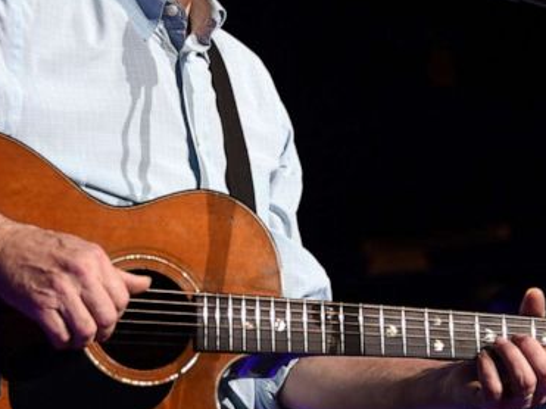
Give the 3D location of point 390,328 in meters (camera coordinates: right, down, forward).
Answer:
(0.28, 0.30, 3.15)

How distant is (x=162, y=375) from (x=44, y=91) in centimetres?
74

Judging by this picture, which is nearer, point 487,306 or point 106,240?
point 106,240

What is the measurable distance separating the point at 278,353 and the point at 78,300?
0.62 m

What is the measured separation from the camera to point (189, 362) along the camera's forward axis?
2827 millimetres

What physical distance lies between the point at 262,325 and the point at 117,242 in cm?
38

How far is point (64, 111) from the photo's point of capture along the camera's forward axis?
3.04m

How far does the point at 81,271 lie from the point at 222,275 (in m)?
0.52

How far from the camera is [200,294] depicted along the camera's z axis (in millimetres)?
2847

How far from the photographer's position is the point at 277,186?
3.72 metres

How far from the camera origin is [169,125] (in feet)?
10.6

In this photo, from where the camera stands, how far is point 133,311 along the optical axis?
2748 mm

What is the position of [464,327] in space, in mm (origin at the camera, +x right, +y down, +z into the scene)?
(463, 297, 3207)

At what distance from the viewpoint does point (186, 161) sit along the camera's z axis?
10.6 ft

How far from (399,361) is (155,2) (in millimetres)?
1113

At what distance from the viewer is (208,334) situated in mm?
2845

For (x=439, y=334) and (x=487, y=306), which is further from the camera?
(x=487, y=306)

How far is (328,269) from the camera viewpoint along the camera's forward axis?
925 cm

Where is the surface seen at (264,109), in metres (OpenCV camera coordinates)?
(-0.03, -0.27, 3.71)

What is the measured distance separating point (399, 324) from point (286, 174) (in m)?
0.76
